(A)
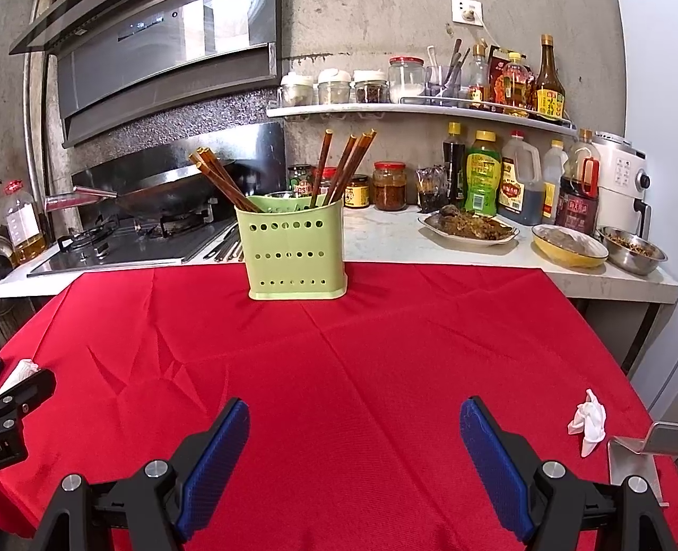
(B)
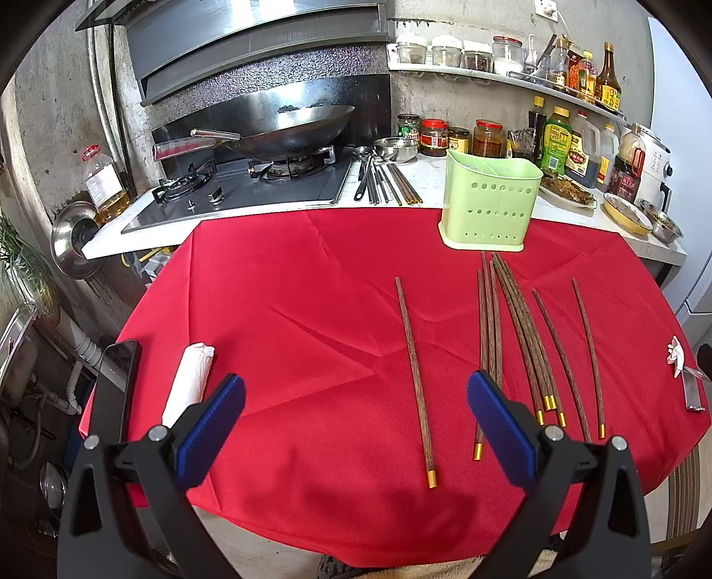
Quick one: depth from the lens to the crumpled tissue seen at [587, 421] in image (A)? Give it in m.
~0.204 m

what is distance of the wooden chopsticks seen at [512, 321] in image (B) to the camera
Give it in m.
~0.295 m

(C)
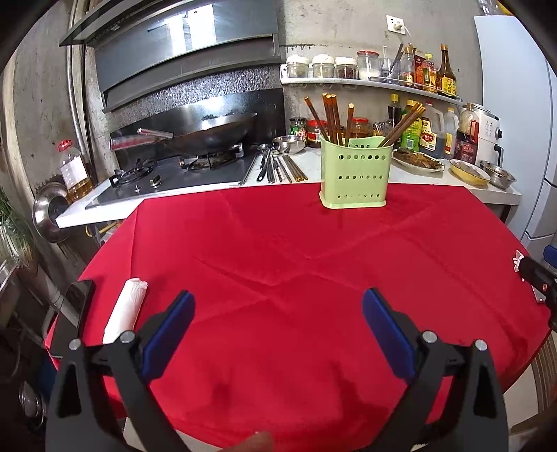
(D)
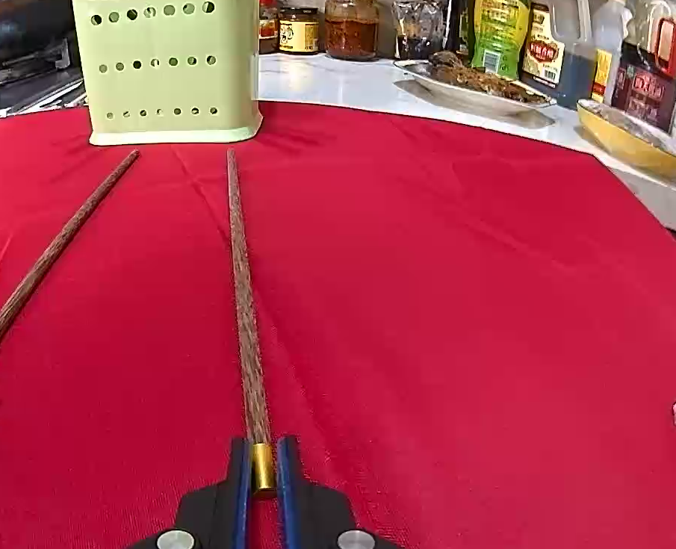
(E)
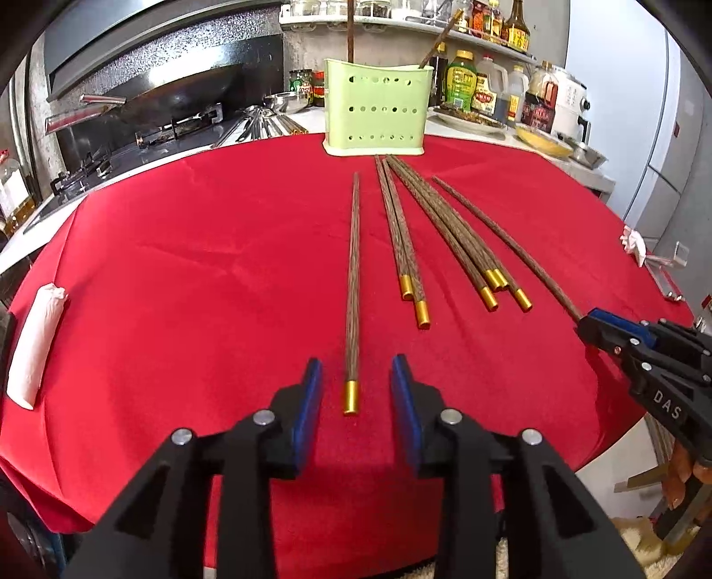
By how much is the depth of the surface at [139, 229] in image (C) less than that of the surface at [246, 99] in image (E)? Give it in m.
0.202 m

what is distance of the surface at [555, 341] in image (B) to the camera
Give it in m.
~0.265 m

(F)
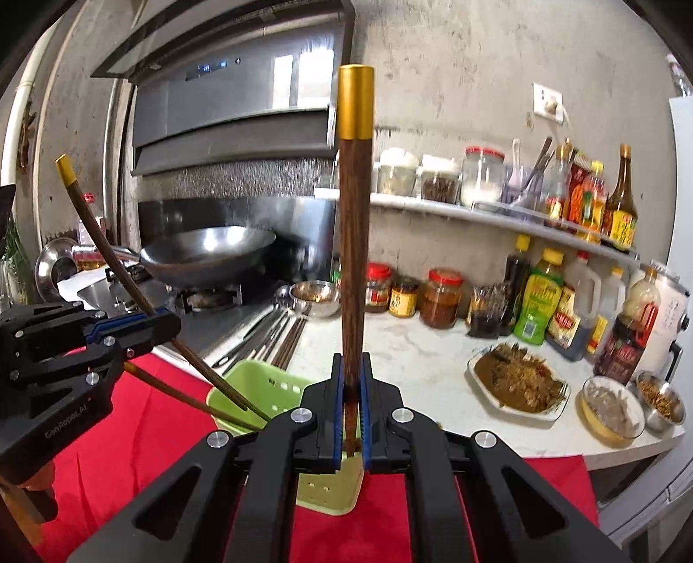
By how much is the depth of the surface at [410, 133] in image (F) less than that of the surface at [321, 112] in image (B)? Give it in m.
0.108 m

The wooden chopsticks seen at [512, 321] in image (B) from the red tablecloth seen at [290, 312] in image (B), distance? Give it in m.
~0.275 m

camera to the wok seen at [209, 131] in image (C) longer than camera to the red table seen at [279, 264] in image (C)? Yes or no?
yes

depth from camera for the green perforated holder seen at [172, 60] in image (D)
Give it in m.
~0.303 m

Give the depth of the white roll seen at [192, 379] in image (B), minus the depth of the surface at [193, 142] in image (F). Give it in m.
-0.450 m

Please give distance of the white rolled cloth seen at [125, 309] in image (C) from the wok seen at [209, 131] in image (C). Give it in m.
~0.504 m

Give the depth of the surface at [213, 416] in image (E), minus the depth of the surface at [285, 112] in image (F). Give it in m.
-0.465 m

